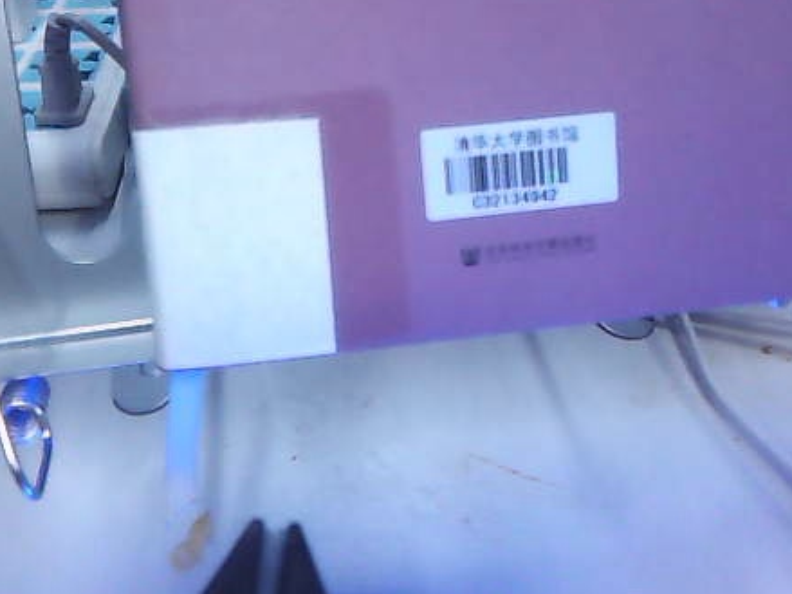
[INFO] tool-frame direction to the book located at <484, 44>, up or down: up
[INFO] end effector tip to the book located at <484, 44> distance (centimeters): 9.3
